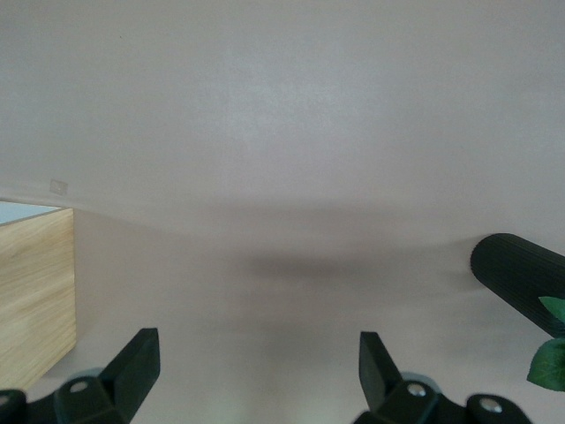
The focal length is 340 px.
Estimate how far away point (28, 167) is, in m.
0.554
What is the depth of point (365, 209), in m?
0.548
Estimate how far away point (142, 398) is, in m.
0.139
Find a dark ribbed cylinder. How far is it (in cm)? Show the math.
Position in the image: (523, 271)
Edge pixels: (510, 304), (550, 251)
Apparent span = √((550 − 510)² + (304 − 251)²) = 66 px
True span ≈ 8.6 cm
Distance = focal length × true span ÷ apparent span = 340 × 8.6 ÷ 66 = 44.3 cm
